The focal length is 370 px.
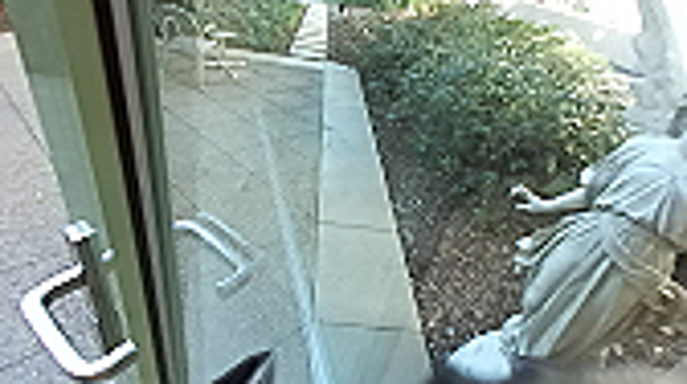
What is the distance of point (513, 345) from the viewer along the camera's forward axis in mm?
1171

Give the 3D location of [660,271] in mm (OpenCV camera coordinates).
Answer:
(770, 193, 892)

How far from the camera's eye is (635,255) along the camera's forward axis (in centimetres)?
89.9

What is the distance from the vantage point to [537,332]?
1.071 m

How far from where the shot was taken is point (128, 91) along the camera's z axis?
1.119 feet

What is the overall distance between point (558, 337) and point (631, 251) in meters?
0.306

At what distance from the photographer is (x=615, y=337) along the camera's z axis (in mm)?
1007

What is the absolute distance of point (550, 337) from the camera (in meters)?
1.041

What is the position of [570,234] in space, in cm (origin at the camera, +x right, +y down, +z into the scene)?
(61.6, 11.6, 99.7)

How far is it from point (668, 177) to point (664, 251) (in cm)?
18.1

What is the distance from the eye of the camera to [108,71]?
12.28 inches

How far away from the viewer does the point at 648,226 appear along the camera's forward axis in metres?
0.869

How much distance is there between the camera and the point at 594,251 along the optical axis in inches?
37.60

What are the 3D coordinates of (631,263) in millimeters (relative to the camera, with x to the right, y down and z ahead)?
(709, 176, 904)

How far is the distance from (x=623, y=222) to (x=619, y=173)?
0.398ft
